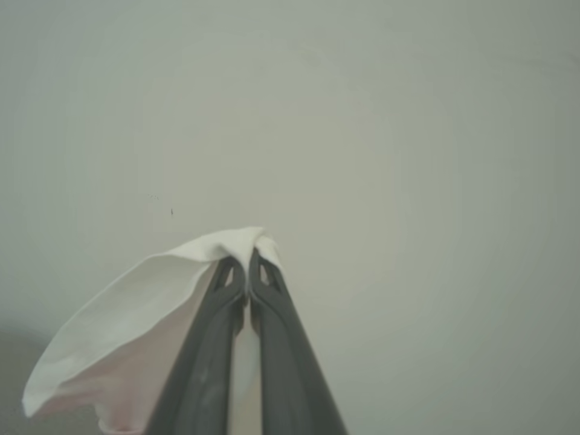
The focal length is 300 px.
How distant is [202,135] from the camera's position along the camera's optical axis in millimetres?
457

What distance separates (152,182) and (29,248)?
32.2 cm

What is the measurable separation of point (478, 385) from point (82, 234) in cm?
65.5

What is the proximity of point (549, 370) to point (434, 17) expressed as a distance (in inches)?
17.83

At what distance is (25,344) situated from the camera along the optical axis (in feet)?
1.40

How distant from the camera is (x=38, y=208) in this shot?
51.9 cm

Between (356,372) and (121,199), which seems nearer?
(356,372)

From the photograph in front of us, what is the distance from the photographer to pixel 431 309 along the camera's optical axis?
15.33 inches

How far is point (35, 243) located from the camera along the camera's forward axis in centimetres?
52.5

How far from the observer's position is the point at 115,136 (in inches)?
18.91

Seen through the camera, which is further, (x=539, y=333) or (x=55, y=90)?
(x=55, y=90)

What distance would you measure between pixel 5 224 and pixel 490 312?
851mm

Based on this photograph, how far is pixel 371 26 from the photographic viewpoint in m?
0.41

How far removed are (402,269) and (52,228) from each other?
0.61m

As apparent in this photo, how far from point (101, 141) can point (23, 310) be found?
400mm

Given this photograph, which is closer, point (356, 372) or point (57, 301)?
point (356, 372)

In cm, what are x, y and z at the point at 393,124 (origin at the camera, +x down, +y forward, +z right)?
(-11.8, 39.8, 13.0)

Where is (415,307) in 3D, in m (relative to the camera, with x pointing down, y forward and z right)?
(0.117, 0.394, 0.164)

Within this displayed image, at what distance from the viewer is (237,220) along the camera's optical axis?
44.8 centimetres

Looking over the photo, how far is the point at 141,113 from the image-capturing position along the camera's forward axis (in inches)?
18.54

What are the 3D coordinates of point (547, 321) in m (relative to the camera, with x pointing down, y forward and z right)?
(0.126, 0.368, 0.311)
